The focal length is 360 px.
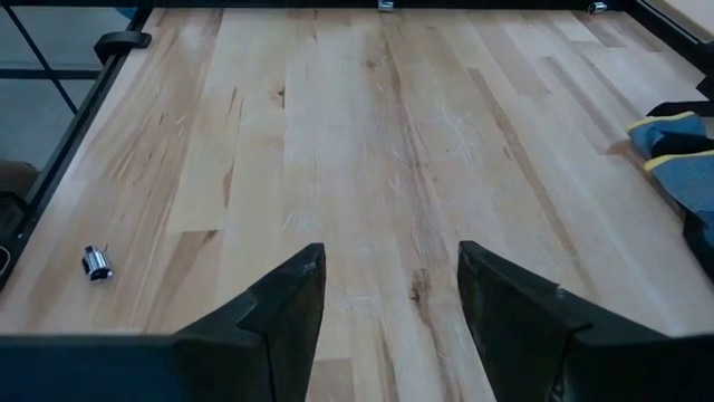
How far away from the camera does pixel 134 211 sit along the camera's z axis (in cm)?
29.0

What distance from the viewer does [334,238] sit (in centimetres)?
28.4

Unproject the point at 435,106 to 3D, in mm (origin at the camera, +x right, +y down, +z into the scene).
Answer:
(88, -104, 397)

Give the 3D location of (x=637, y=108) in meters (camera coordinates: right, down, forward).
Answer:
(0.323, -0.106, 0.412)

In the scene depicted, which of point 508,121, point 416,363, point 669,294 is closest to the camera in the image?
point 416,363

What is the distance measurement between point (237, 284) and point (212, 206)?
7.7 cm

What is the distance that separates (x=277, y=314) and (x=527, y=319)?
1.90 inches

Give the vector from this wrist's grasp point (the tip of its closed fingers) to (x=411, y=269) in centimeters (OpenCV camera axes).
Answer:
(3.1, 3.2, 16.0)

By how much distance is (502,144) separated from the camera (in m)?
0.36

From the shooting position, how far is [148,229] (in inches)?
11.03

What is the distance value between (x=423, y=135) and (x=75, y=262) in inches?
12.21

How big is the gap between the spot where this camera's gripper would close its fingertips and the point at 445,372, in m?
0.15

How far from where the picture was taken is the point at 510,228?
29.8 centimetres

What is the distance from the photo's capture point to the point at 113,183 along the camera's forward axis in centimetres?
30.7

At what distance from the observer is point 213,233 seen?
0.919 feet

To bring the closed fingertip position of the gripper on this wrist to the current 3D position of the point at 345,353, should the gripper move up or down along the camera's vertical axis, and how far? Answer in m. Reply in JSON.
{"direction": "down", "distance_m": 0.078}

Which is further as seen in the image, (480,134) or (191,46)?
(191,46)

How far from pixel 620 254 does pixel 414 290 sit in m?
0.17

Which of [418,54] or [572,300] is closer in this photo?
[572,300]

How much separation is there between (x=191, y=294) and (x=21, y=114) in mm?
1567

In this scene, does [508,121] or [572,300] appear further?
[508,121]

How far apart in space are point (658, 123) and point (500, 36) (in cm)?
23.6

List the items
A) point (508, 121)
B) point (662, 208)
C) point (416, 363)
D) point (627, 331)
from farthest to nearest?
point (508, 121) > point (662, 208) > point (416, 363) > point (627, 331)

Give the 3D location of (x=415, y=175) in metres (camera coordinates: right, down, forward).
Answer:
(0.054, -0.023, 0.330)

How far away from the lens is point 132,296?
245mm

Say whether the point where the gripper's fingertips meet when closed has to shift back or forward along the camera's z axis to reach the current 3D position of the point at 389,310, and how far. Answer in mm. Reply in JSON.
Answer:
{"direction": "forward", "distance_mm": 140}

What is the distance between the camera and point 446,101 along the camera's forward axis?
1.325ft
